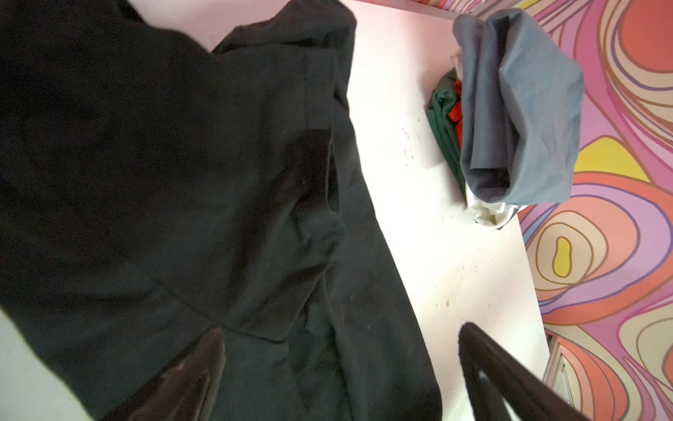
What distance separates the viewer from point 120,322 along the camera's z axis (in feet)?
0.402

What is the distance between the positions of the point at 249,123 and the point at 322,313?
0.145m

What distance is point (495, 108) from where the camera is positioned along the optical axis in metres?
0.277

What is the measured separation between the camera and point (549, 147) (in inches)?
11.43

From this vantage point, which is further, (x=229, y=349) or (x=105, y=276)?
(x=229, y=349)

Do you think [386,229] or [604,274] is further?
[604,274]

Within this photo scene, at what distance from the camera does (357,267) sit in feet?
0.734

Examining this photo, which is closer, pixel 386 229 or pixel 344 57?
pixel 344 57

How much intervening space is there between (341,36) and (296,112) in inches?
2.73

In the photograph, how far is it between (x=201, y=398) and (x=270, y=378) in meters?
0.095

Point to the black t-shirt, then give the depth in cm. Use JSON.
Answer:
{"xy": [182, 182], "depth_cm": 14.3}

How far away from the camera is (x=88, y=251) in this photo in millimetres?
117

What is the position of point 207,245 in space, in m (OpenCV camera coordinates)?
(-0.081, 0.022, 0.146)

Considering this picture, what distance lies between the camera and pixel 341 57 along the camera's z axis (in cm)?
19.5

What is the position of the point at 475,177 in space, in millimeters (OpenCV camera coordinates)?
(172, -35, 295)

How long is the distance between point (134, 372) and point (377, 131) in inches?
10.73

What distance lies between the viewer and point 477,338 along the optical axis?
0.084 meters

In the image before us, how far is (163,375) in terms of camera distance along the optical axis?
0.221ft
